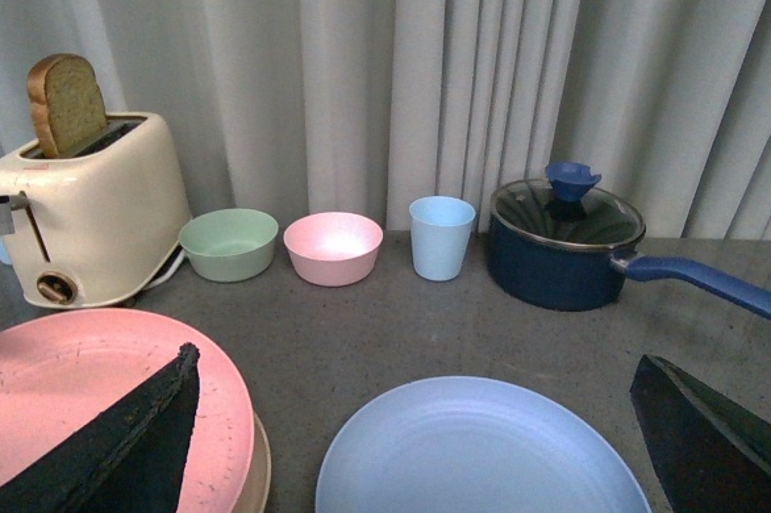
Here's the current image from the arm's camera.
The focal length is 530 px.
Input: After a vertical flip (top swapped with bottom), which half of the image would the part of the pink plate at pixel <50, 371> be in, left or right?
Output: left
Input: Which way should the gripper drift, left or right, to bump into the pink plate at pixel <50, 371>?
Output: left
